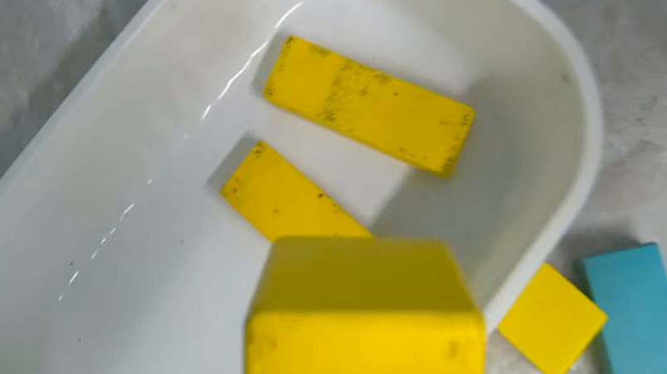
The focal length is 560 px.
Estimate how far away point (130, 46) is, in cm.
21.2
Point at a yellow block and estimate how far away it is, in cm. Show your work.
Pixel: (411, 123)
Opposite edges: (274, 68), (463, 145)
Apparent span = sqrt((463 - 274)**2 + (145 - 68)**2) = 204 px
Physical span ~ 8.9 cm
Distance from the camera = focal length * physical span / apparent span = 560 * 8.9 / 204 = 24.4 cm
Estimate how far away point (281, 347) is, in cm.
6.6
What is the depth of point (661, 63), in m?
0.246
